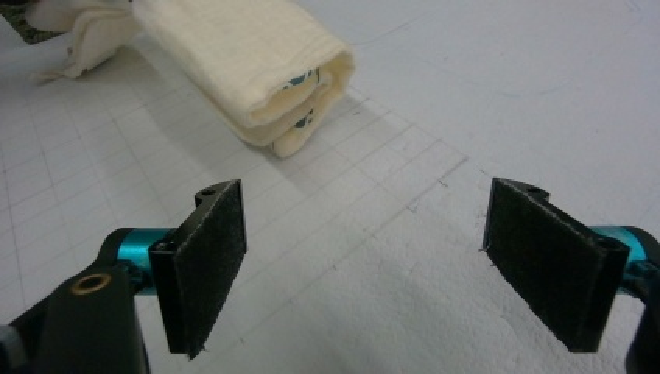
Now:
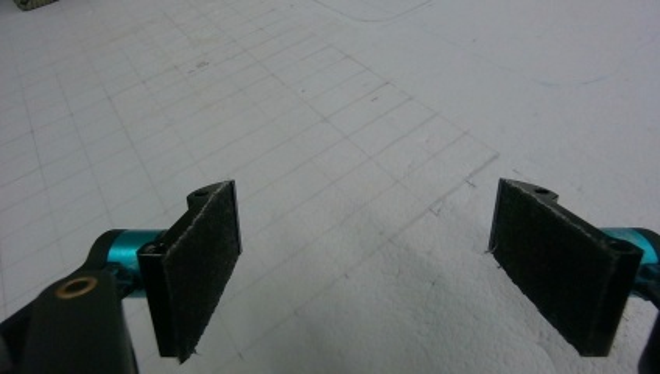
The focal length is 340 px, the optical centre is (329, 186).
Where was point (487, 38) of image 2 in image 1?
[457, 56]
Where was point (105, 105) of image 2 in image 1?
[110, 127]
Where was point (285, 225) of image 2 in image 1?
[279, 226]
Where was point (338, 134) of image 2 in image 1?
[325, 145]
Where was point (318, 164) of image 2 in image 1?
[307, 172]
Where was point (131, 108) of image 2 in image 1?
[135, 129]
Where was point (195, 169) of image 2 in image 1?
[196, 180]
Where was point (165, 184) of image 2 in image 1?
[169, 195]
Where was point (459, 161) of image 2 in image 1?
[433, 164]
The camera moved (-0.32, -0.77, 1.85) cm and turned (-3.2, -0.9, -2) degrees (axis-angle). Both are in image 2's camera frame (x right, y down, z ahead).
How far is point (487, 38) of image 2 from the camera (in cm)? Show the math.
Same point in image 1: (457, 56)
Lens distortion: small
Corrected for the turn = (457, 56) rotated by (3.2, 0.9, 2) degrees = (471, 38)
Shift in x = 471 - 487 = -16 px
Pixels from centre = 471 - 329 = 142 px
Depth = (focal length × move right - pixels from centre × move ahead) / shift = (340 × (-0.32) - 142 × 1.85) / (-16) = (-108.8 - 262.7) / (-16) = -371.5 / (-16) = 23.2 cm
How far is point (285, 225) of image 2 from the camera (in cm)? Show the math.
Same point in image 1: (279, 226)
Lens distortion: small
Corrected for the turn = (279, 226) rotated by (3.2, 0.9, 2) degrees = (284, 205)
Shift in y = 205 - 225 = -20 px
Pixels from centre = 205 - 186 = 19 px
Depth = (focal length × move down - pixels from centre × move ahead) / shift = (340 × (-0.77) - 19 × 1.85) / (-20) = (-261.8 - 35.15) / (-20) = -296.95 / (-20) = 14.8 cm
